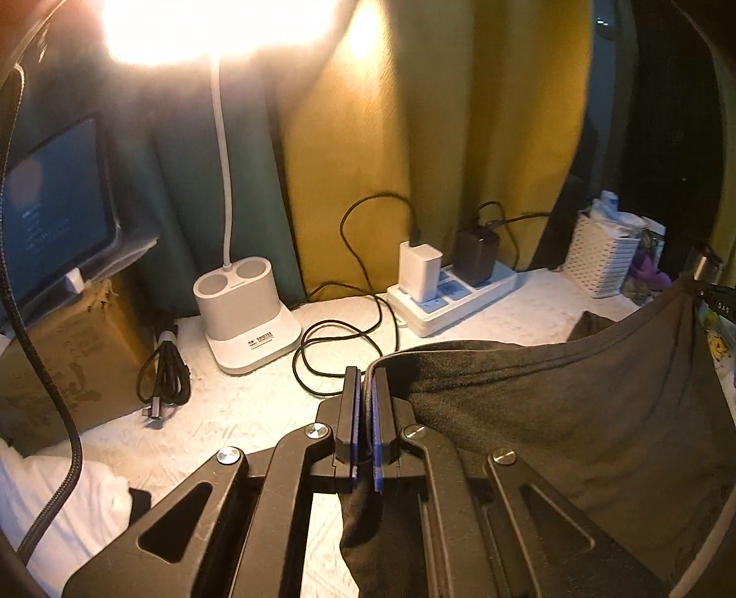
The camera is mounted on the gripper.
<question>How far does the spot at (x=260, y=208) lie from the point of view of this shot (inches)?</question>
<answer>about 10.1 inches</answer>
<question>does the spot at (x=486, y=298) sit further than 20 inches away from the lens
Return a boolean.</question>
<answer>false</answer>
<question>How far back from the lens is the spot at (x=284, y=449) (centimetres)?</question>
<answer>about 7.0 centimetres</answer>
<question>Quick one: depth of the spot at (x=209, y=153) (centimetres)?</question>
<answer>about 19.7 centimetres</answer>
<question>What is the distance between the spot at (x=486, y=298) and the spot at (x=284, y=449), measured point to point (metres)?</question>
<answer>about 0.331 metres</answer>
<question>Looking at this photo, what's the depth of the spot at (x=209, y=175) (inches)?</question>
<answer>about 8.4 inches</answer>
